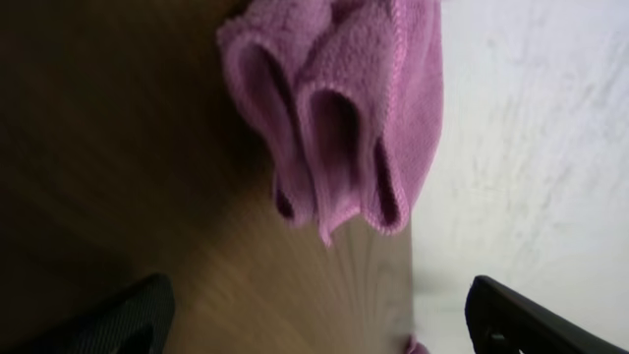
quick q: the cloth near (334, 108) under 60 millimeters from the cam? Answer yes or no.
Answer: no
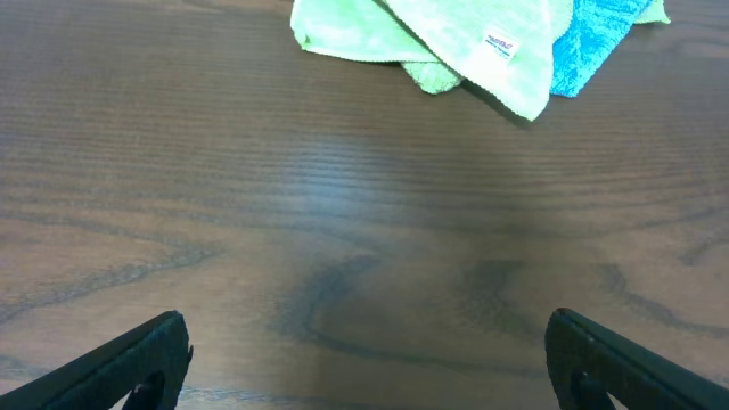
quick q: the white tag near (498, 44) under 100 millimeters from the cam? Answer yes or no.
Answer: no
